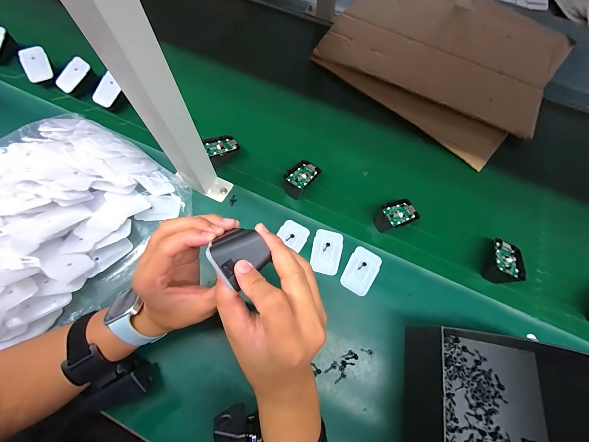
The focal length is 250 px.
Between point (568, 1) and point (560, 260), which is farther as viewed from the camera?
point (568, 1)

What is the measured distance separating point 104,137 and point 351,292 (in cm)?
45.2

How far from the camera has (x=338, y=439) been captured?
0.307m

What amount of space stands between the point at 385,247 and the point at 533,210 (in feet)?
0.907

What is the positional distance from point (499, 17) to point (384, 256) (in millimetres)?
694

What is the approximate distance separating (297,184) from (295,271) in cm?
23.2

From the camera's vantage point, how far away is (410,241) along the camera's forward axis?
0.416m

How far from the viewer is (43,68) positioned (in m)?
0.504

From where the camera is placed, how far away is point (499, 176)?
46.2cm

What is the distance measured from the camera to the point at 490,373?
1.092ft

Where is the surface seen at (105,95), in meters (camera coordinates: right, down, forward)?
(-0.354, -0.236, 0.469)

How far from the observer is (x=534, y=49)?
59.4cm

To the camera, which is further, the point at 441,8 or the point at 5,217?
the point at 441,8

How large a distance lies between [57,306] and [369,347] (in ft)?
1.389

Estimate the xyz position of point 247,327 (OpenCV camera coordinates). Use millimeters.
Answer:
(-39, 88, 206)

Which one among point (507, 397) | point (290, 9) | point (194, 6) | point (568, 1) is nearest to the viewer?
point (507, 397)

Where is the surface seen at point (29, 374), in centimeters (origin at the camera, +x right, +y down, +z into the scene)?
(-28.1, 16.3, 26.5)

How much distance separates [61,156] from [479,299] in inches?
25.39

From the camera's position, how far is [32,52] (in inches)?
19.26

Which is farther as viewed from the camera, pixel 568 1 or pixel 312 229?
pixel 568 1

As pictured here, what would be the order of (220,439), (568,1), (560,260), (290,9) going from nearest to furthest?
(220,439) < (560,260) < (290,9) < (568,1)

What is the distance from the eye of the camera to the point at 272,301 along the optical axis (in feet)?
0.550

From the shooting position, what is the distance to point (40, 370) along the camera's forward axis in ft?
0.881
